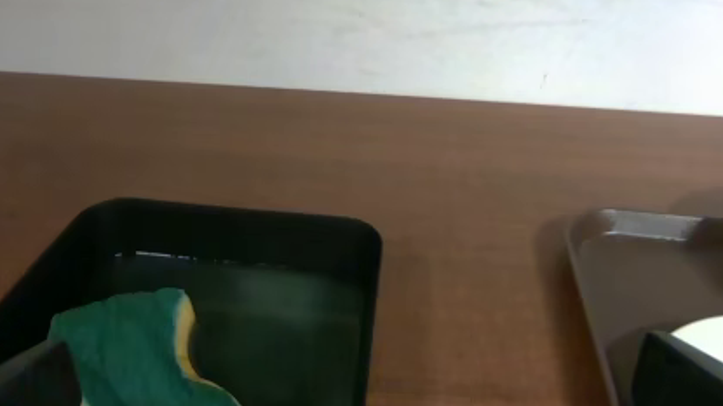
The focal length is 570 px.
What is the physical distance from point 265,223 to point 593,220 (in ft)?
0.784

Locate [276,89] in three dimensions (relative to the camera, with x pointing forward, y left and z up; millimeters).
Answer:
(621, 95, 126)

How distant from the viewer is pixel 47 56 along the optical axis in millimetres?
628

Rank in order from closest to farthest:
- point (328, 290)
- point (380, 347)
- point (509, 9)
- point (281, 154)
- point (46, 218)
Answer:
1. point (380, 347)
2. point (328, 290)
3. point (46, 218)
4. point (281, 154)
5. point (509, 9)

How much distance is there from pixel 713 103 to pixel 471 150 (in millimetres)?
293

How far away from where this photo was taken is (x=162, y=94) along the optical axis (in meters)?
0.598

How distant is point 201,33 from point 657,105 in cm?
49.8

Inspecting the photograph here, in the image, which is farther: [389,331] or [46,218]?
[46,218]

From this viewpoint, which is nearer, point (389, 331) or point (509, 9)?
point (389, 331)

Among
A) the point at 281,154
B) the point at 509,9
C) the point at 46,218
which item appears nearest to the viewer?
the point at 46,218

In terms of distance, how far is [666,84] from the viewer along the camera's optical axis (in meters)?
0.589

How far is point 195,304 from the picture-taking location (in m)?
0.344

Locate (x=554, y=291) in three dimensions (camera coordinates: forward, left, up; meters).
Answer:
(0.368, -0.124, -0.057)

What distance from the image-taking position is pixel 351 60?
60.0 cm

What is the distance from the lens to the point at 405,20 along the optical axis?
0.571 m

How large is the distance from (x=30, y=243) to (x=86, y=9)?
0.319 metres

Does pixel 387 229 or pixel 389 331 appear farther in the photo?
pixel 387 229

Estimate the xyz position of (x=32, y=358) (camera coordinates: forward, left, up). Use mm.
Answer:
(85, 49, -23)

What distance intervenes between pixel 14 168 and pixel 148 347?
0.940 ft

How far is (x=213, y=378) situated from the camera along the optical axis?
30.0 cm

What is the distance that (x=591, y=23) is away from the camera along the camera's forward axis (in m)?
0.558

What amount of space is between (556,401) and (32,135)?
1.601 feet

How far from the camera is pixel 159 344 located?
0.278 m
